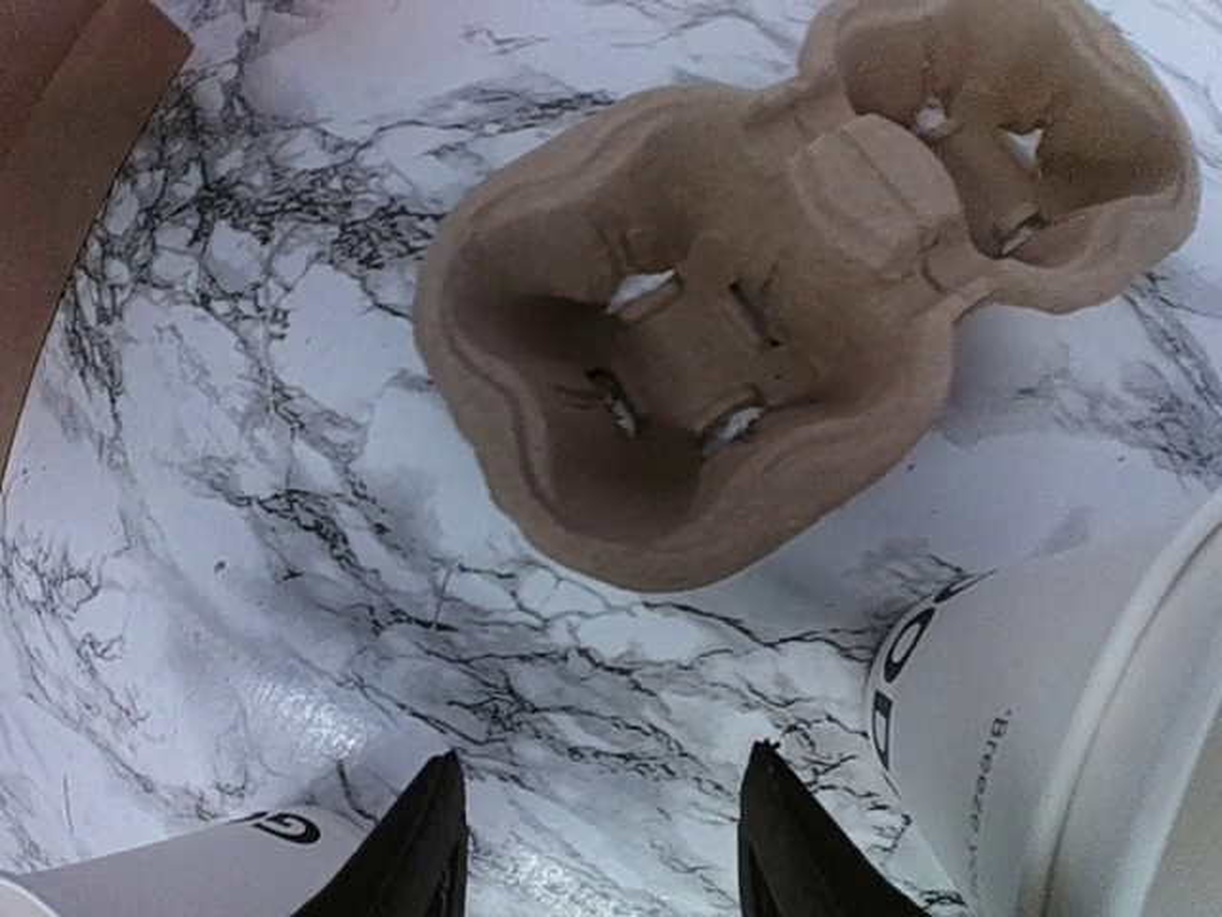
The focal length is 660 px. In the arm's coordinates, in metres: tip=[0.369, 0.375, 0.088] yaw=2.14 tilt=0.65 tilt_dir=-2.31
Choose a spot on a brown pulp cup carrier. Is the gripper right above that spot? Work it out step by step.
Brown pulp cup carrier: at (961, 153)
Spot straight below the gripper: (654, 696)
Error right in the picture ≈ 0.102 m
Error up in the picture ≈ 0.153 m
Picture right, in the arm's axes = (cos(yaw), sin(yaw)) = (cos(2.14), sin(2.14)) = (-0.539, 0.842)
Picture up, in the arm's axes = (-sin(yaw), cos(yaw)) = (-0.842, -0.539)
Move = error right × picture right + error up × picture up = 0.102 × (-0.539, 0.842) + 0.153 × (-0.842, -0.539) = (-0.184, 0.003) m
New position = tip + move = (0.369, 0.375) + (-0.184, 0.003) = (0.185, 0.378) m
Length of the move = √((-0.184)² + 0.003²) = 0.184 m
Lined up (within 0.02 m)? 0.184 ≥ 0.02, so no
